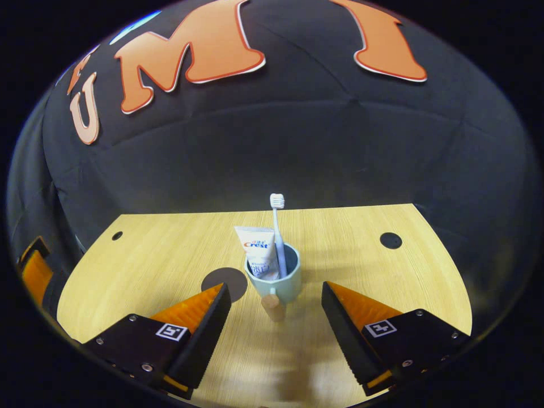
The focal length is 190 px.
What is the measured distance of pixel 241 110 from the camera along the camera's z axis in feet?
1.026

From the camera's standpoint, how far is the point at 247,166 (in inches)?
16.10

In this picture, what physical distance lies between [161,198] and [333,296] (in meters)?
0.584

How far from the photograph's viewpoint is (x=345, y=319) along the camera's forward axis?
0.263 ft

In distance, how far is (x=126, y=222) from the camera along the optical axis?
557 millimetres

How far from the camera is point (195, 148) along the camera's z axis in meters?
0.384

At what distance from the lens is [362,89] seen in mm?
245

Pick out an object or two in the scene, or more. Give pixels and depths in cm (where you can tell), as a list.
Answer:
- pale teal cup [281,287]: 21.8 cm
- white toothbrush [279,232]
- white toothpaste tube [258,249]: 19.7 cm
- dark round coaster [225,273]: 34.0 cm
- light wooden desk [162,266]: 36.5 cm

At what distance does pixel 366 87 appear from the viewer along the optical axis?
9.46 inches

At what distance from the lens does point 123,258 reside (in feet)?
1.289

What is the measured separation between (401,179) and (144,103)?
67.7cm

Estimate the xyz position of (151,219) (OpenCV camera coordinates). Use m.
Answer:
(-0.439, 0.061, 0.552)

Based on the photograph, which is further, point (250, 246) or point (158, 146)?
point (158, 146)

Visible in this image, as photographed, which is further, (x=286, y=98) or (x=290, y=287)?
(x=286, y=98)

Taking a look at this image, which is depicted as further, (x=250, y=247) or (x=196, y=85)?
(x=196, y=85)

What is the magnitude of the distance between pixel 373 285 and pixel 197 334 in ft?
1.037

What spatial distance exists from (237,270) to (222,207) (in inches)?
9.18

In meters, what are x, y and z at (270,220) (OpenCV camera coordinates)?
(-0.004, 0.049, 0.470)
